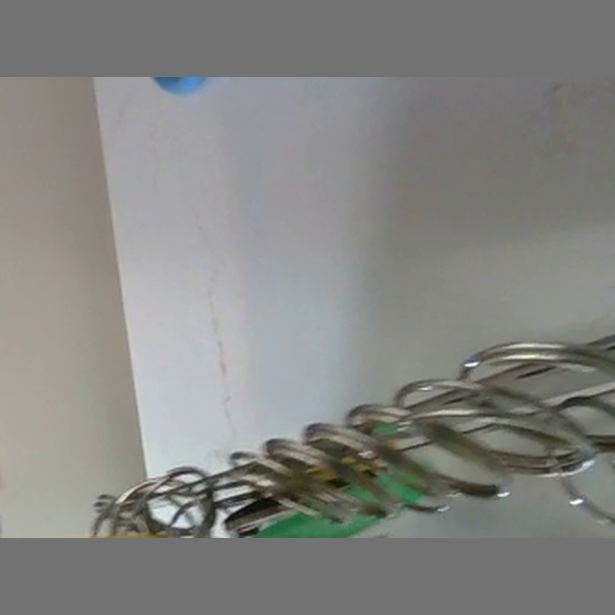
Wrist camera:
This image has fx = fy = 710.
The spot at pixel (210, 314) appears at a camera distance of 375 mm.
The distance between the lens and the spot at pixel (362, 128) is 230 mm.
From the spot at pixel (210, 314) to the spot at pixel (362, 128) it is 171 mm.
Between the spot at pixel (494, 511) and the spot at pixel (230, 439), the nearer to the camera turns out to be the spot at pixel (494, 511).
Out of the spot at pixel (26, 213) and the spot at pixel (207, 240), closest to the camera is the spot at pixel (207, 240).
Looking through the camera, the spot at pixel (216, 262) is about 356 mm away.
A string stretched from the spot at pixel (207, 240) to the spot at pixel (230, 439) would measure 105 mm.
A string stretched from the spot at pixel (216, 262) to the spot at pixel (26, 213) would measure 270 mm.
